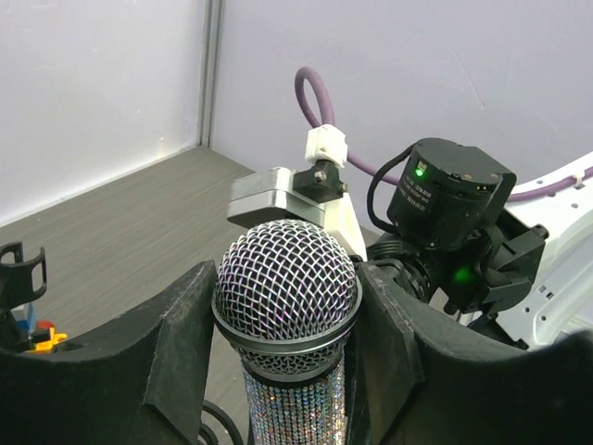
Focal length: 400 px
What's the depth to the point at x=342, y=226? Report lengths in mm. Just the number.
213
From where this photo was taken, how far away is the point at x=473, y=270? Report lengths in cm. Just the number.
28.7
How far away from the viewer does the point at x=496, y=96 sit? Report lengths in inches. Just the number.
25.7
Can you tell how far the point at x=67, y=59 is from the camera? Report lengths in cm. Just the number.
64.9
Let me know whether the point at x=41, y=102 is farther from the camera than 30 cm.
yes
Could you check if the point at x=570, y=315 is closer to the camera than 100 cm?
yes
